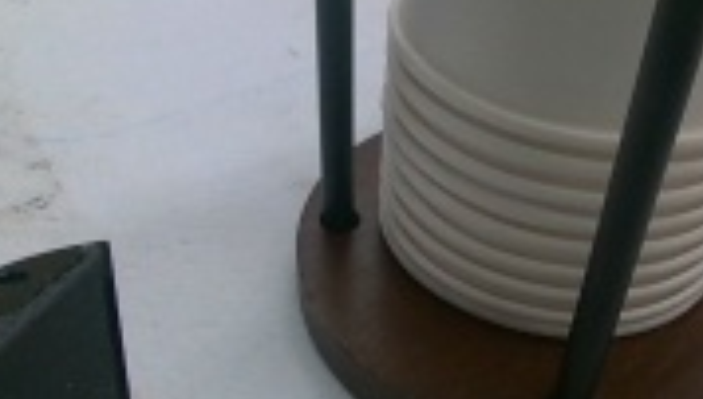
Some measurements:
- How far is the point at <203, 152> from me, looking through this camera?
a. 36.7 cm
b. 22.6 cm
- b. 22.6 cm
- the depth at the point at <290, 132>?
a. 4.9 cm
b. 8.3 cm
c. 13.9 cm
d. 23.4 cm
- d. 23.4 cm
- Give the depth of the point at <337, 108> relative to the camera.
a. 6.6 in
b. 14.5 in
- a. 6.6 in
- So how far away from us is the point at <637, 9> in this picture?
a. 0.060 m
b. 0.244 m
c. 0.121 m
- c. 0.121 m
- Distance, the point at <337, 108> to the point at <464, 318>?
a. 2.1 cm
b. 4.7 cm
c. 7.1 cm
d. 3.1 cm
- b. 4.7 cm
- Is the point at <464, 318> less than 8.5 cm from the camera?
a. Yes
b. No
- b. No
